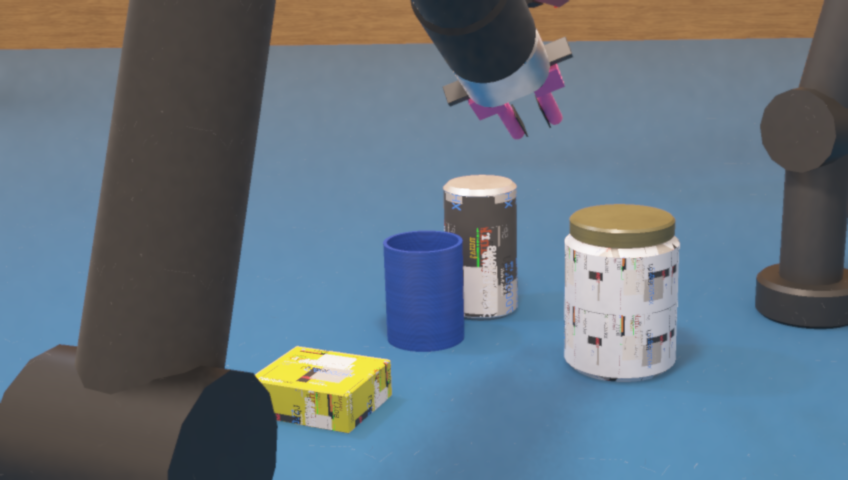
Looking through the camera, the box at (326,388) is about 79 centimetres away.
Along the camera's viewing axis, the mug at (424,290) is 91 centimetres out.
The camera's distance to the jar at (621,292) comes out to 83 centimetres.
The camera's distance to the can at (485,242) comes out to 97 centimetres.
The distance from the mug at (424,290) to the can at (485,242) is 9 centimetres.
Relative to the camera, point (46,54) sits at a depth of 332 centimetres.
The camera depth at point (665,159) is 163 centimetres.
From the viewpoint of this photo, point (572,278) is 85 centimetres away.
